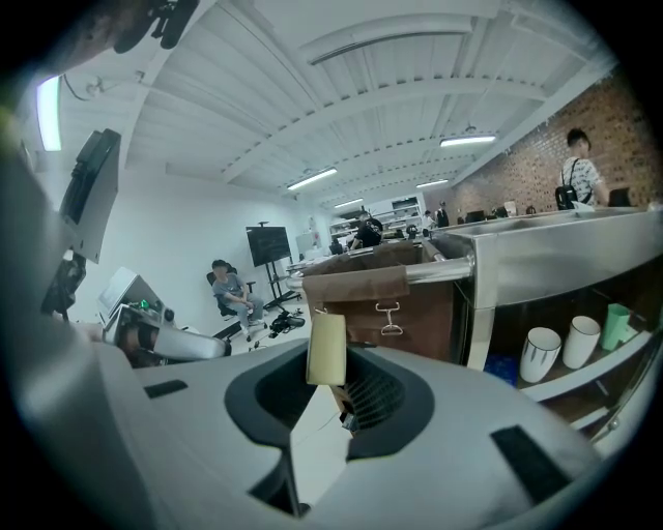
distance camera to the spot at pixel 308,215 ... 4974 millimetres
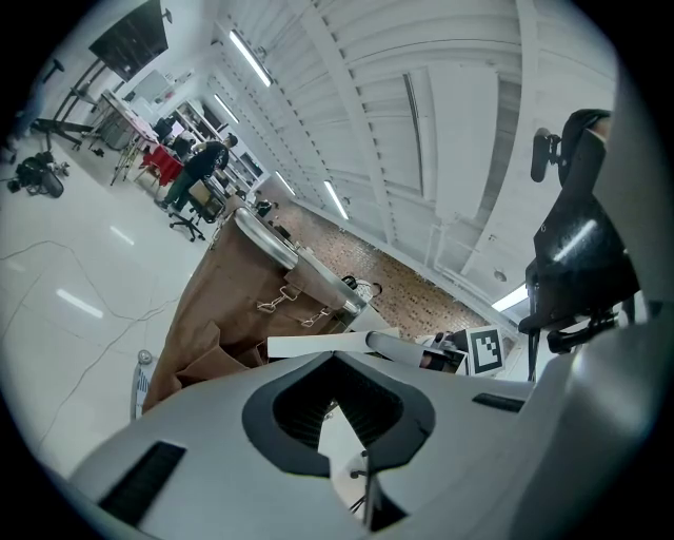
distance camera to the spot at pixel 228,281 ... 229 millimetres
